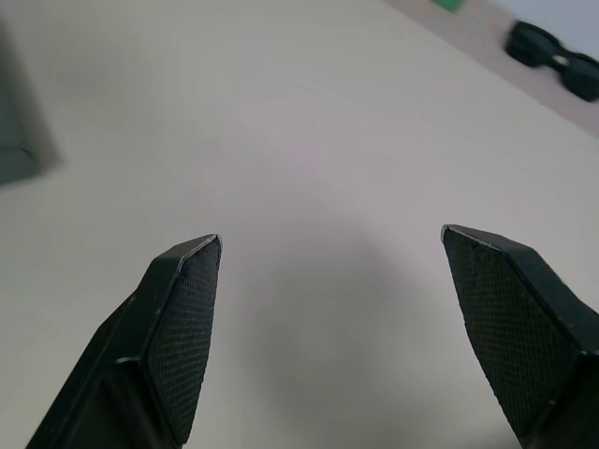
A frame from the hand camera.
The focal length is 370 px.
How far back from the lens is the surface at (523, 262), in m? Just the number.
0.070
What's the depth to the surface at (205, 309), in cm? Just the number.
8.7
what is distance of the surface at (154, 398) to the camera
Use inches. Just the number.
2.4
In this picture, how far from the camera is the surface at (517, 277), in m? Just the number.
0.067
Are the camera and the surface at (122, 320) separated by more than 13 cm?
no
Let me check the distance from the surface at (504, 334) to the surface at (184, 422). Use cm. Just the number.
6.5
